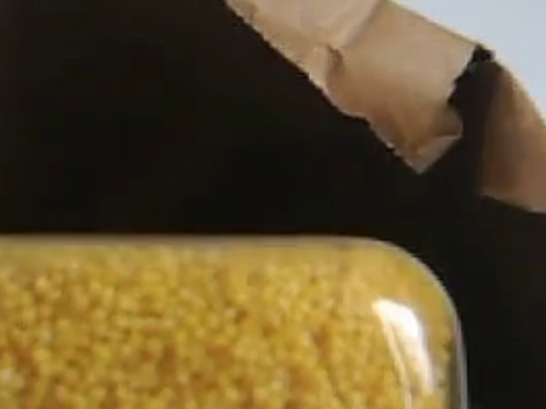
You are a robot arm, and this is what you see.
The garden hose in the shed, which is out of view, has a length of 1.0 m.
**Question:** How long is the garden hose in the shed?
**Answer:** 1.0 m

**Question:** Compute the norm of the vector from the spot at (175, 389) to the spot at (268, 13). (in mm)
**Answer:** Roughly 134 millimeters

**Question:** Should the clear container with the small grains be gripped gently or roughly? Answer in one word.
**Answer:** Gently

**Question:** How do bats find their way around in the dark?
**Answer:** Many bats use echolocation, making high-pitched sounds and listening for the echoes.

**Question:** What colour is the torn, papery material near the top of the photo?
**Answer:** The torn, papery material is light brown.

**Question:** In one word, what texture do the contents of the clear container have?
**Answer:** Grainy

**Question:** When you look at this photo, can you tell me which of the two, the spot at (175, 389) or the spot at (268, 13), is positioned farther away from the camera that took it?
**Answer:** The spot at (268, 13)

